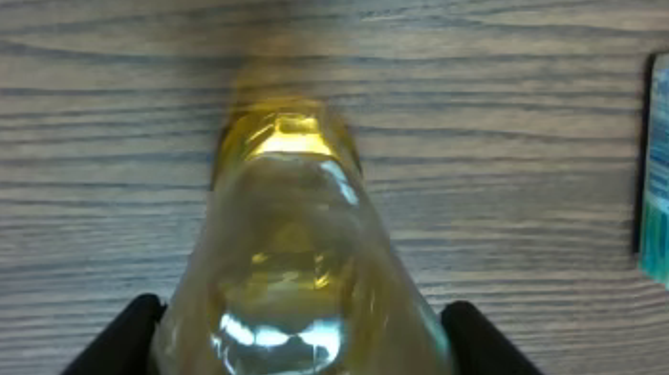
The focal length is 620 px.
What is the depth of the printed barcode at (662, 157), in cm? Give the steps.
Actual size ≈ 3.0 cm
Edge pixels: (661, 209), (664, 115)
Apparent size = √((664 − 661)² + (209 − 115)²) = 94 px
Distance from the camera = focal length × actual size ÷ apparent size = 620 × 3.0 ÷ 94 = 19.8 cm
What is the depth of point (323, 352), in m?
0.08
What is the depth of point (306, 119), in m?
0.19
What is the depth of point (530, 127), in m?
0.20
